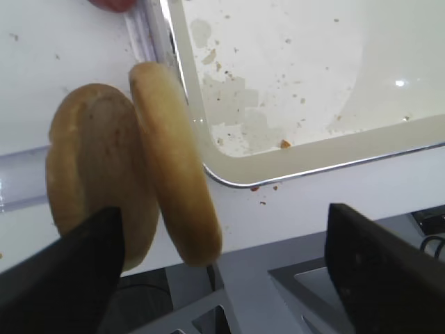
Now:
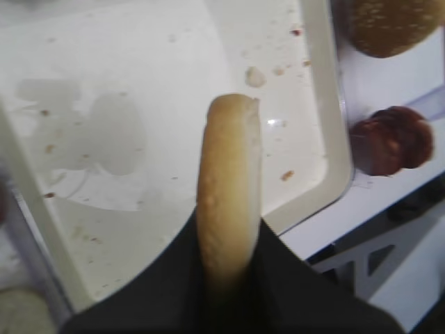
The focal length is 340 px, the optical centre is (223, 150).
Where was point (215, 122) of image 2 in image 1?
moved
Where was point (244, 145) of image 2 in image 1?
moved
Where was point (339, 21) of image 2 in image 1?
out of view
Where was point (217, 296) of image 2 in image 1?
moved
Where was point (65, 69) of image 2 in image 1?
out of view
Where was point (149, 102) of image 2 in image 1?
out of view
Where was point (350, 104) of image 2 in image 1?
out of view
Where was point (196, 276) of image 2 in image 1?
on the gripper
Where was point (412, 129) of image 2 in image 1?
out of view
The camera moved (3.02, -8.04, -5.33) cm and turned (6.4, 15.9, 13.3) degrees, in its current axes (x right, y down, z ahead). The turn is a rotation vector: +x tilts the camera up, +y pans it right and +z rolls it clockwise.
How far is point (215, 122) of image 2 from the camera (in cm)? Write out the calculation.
In image 1: it moved, so can't triangulate
Depth by eye: about 8.3 cm
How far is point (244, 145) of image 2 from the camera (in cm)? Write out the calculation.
In image 1: it moved, so can't triangulate
Depth by eye: about 7.9 cm
